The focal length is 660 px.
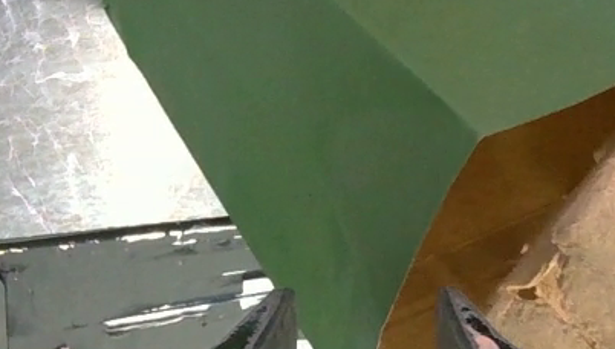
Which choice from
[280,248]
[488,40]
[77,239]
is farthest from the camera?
[77,239]

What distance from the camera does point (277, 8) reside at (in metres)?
0.179

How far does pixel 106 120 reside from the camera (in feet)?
1.279

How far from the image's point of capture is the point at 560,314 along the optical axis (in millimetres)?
120

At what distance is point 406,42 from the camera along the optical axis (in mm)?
140

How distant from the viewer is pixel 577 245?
0.392 ft

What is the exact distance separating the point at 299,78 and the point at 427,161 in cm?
5.6

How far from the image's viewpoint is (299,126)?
0.182 meters

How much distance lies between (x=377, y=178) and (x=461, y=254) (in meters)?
0.087

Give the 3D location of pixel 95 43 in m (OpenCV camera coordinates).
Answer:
(-0.112, -0.069, 0.370)

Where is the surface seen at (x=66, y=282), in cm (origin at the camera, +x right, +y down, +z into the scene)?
(-14.7, 6.7, 41.9)

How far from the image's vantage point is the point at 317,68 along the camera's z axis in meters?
0.166

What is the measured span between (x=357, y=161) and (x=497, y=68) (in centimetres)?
4.2

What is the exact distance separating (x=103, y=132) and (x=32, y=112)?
3.9 centimetres

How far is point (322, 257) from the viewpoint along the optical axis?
18.5cm

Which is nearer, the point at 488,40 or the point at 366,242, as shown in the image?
the point at 488,40

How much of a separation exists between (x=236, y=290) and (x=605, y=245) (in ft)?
1.292

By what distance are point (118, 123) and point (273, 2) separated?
23.6cm

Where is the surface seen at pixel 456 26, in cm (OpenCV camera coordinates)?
(3.3, -3.2, 14.3)

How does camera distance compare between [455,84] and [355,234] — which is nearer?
[455,84]

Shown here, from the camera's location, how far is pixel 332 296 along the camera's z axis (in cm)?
18.4

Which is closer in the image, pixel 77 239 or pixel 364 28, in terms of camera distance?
pixel 364 28

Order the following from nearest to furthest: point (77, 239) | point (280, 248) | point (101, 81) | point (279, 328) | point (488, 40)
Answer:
point (279, 328) → point (488, 40) → point (280, 248) → point (101, 81) → point (77, 239)
